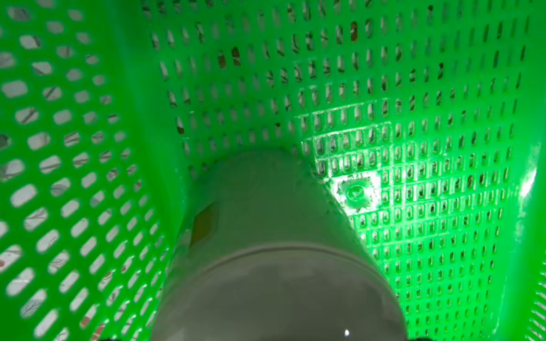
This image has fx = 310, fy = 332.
Point to the basket. Return JSON.
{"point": [424, 50]}
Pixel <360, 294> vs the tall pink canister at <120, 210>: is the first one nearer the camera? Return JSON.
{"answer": null}
